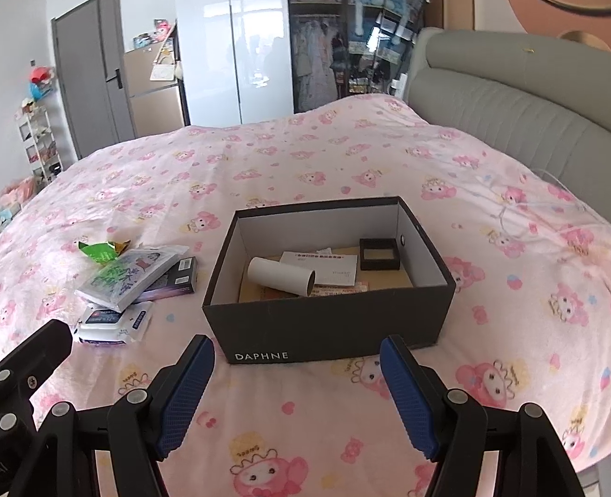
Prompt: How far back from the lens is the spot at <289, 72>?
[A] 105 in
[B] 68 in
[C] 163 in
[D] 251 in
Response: [B] 68 in

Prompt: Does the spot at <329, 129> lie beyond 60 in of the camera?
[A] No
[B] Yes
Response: [A] No

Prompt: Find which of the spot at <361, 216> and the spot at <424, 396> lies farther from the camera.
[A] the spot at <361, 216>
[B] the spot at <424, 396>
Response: [A] the spot at <361, 216>

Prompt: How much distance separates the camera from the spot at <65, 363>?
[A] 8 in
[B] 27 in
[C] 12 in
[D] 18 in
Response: [C] 12 in

